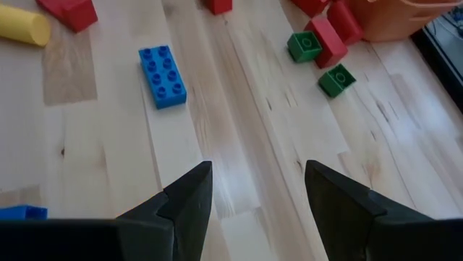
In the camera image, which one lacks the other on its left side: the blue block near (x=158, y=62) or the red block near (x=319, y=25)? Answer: the blue block
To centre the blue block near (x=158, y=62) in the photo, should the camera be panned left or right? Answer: left
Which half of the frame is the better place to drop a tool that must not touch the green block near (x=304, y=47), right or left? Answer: left
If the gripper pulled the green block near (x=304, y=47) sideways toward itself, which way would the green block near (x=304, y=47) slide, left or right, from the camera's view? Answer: left
